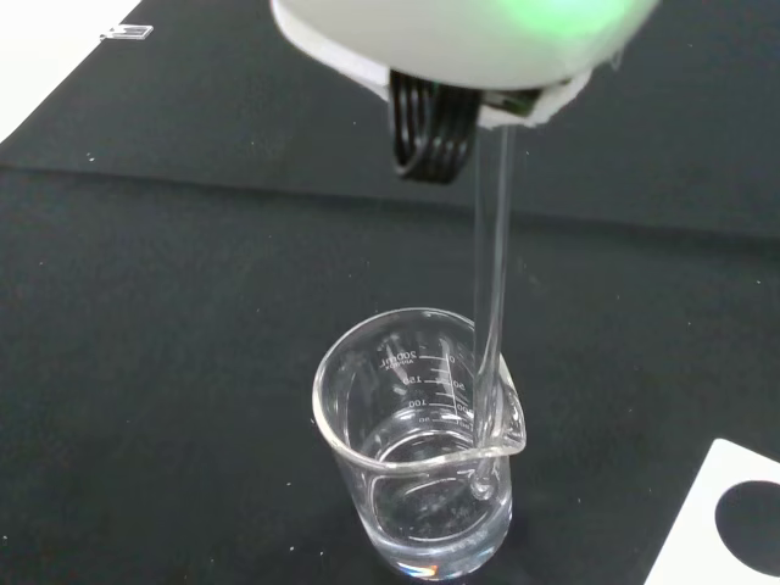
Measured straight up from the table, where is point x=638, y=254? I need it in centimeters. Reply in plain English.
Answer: Its height is 0.0 cm.
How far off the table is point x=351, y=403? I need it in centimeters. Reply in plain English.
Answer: It's 6.9 cm up.
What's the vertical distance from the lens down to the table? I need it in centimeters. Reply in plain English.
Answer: It's 30.8 cm up.
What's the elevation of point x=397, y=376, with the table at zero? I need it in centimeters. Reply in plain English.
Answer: It's 6.4 cm up.
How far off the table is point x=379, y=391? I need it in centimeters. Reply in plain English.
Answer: It's 6.0 cm up.
